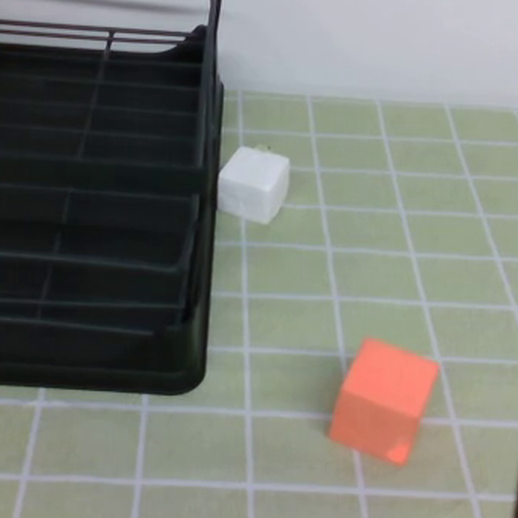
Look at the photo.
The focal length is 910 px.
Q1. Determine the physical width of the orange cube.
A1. It measures about 37 millimeters.

